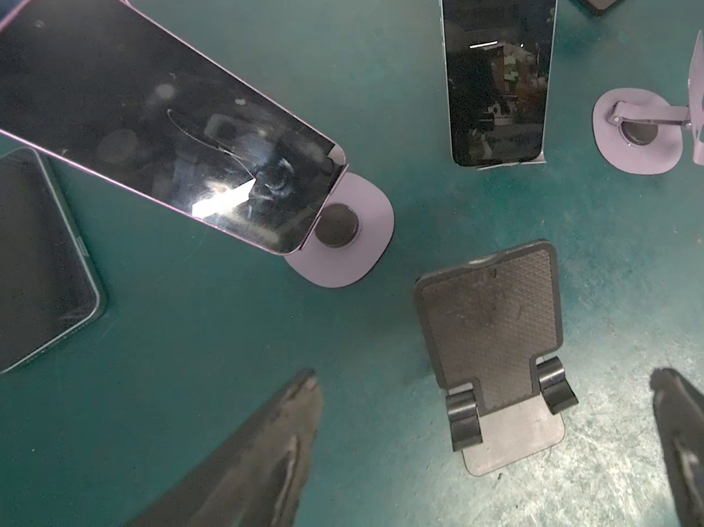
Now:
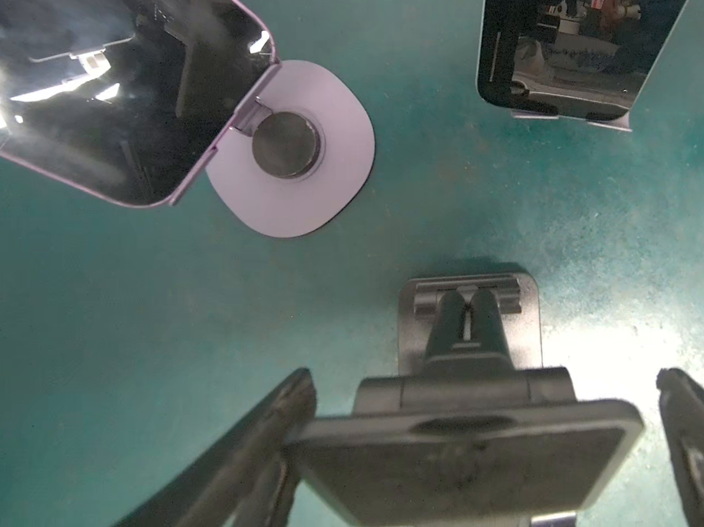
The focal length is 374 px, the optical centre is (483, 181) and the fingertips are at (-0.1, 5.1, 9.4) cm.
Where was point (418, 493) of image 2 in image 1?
[472, 327]
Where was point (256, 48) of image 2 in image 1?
[336, 158]
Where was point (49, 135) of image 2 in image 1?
[246, 218]
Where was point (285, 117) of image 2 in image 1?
[334, 207]
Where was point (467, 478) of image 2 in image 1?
[492, 306]
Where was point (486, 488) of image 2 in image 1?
[504, 318]
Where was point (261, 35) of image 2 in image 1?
[337, 150]
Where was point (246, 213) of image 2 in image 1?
[314, 276]
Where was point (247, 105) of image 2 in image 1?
[333, 191]
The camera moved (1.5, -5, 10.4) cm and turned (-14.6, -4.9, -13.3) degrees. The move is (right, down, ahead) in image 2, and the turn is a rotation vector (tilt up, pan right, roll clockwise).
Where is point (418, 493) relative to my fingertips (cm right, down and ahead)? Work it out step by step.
Match in image 1: (472, 327)
Lens distortion: small
Corrected for the turn = (472, 327) rotated by (14.6, 4.9, 13.3) degrees = (483, 223)
Shift in y = 223 - 493 = -270 px
Pixels from centre = 223 - 181 = 42 px
Depth = (focal length · move down - pixels from centre · move ahead) / shift = (374 · (-5) - 42 · 10.4) / (-270) = (-1870 - 436.8) / (-270) = -2306.8 / (-270) = 8.5 cm
Right of the camera ≈ -1.5 cm
Down from the camera ≈ 6.7 cm
Offset = (right, down, depth) - fingertips = (-1.5, 6.7, 8.5) - (-0.1, 5.1, 9.4) = (-1.4, 1.6, -0.9) cm
Between the fingers? maybe
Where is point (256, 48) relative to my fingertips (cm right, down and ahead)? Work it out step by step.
Match in image 1: (336, 158)
Lens distortion: small
Corrected for the turn = (336, 158) rotated by (14.6, 4.9, 13.3) degrees = (385, 30)
Shift in x = 385 - 256 = 129 px
Pixels from centre = 385 - 483 = -98 px
Depth = (focal length · move right - pixels from centre · move ahead) / shift = (374 · 1.5 - (-98) · 10.4) / 129 = (561 - (-1019.2)) / 129 = 1580.2 / 129 = 12.2 cm
Right of the camera ≈ -7.4 cm
Down from the camera ≈ -4.0 cm
Offset = (right, down, depth) - fingertips = (-7.4, -4.0, 12.2) - (-0.1, 5.1, 9.4) = (-7.3, -9.1, 2.8) cm
Between the fingers? no
